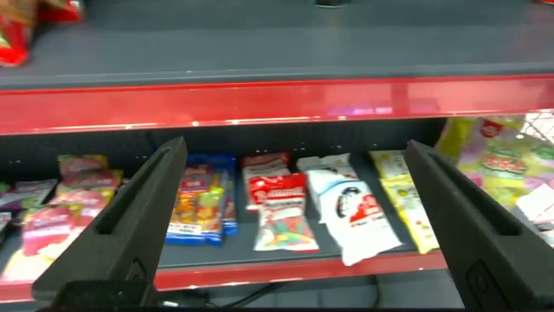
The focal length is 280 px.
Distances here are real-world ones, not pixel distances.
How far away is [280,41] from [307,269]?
398mm

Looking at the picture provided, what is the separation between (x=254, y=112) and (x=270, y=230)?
1.113 ft

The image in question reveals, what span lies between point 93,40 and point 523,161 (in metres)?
0.721

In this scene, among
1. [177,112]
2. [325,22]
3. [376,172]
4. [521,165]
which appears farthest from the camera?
[376,172]

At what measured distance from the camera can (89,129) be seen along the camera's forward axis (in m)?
0.255

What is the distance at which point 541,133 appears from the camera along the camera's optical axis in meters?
0.620

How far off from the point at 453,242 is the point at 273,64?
0.224m

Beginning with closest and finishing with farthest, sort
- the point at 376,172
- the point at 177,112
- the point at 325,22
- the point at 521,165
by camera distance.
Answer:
1. the point at 177,112
2. the point at 325,22
3. the point at 521,165
4. the point at 376,172

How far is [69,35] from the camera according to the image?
0.330 meters

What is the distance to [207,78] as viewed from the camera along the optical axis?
25.3 cm

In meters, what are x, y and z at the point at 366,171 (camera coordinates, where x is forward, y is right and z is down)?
(0.684, 0.212, 0.025)

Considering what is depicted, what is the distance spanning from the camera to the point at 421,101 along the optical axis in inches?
10.66

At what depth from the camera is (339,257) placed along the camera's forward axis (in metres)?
0.538

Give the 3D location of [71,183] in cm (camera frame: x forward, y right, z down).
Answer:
(64.5, -47.0, 5.1)

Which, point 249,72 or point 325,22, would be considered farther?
point 325,22

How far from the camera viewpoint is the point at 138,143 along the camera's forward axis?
25.19 inches

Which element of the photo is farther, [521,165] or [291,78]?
[521,165]

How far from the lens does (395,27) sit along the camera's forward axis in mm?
350

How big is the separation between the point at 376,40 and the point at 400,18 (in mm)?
95

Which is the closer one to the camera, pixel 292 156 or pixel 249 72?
pixel 249 72

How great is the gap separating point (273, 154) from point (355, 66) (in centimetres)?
43.0

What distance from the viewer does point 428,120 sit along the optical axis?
680 mm

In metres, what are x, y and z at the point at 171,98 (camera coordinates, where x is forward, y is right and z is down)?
(0.253, -0.094, -0.055)
